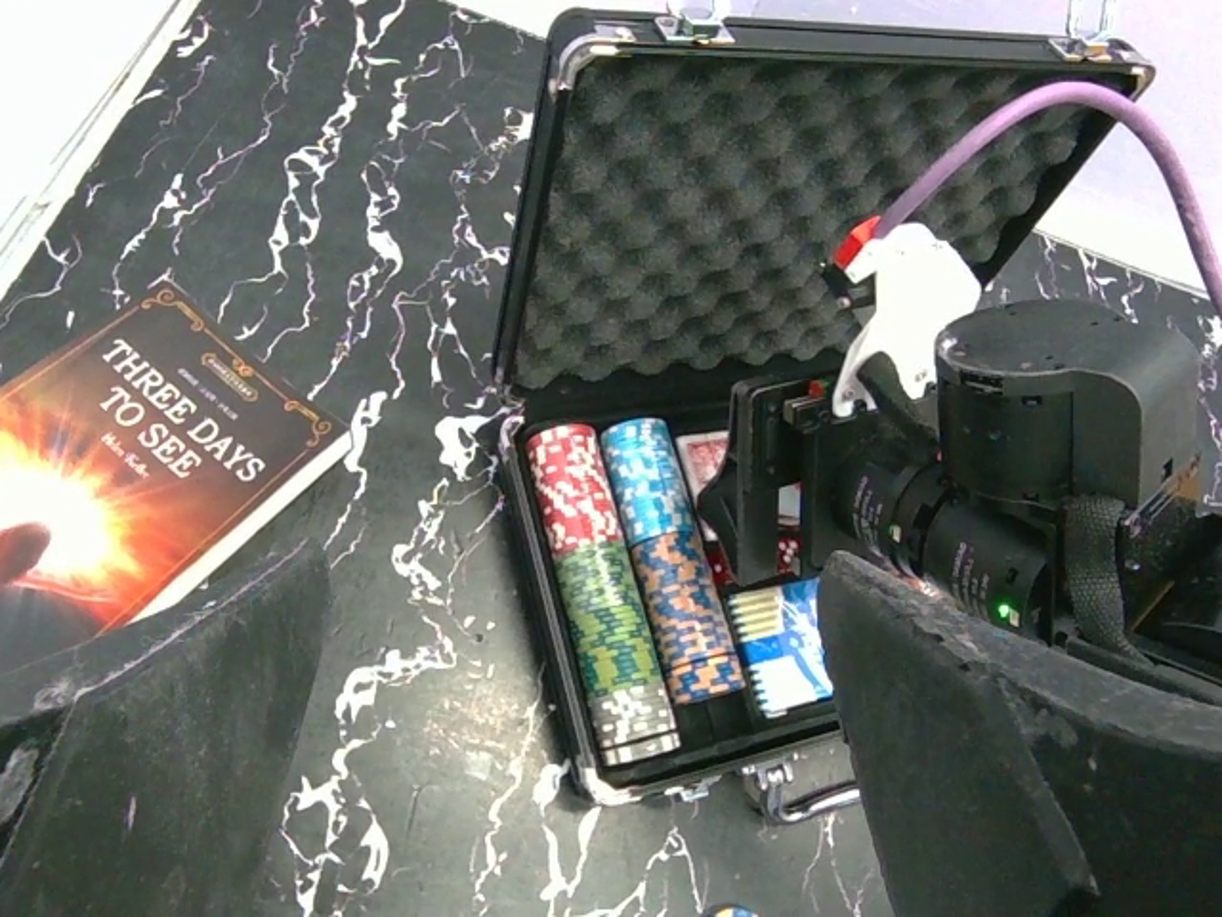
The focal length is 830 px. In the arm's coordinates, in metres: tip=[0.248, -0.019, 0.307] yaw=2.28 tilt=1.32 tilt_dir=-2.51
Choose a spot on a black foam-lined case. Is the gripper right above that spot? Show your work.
Black foam-lined case: pixel (728, 142)
Where the gripper would land: (419, 743)
Gap right in the picture: about 0.097 m
Gap up in the picture: about 0.232 m
Picture right, in the arm's axes = (cos(yaw), sin(yaw)) = (cos(2.28), sin(2.28)) = (-0.651, 0.759)
Picture up, in the arm's axes = (-sin(yaw), cos(yaw)) = (-0.759, -0.651)
Move = gap right * picture right + gap up * picture up = 0.097 * (-0.651, 0.759) + 0.232 * (-0.759, -0.651) = (-0.239, -0.077) m
New position = tip + move = (0.248, -0.019) + (-0.239, -0.077) = (0.009, -0.096) m
Length of the move = sqrt((-0.239)^2 + (-0.077)^2) = 0.251 m
Lined up (within 0.02 m)? 0.251 >= 0.02, so no
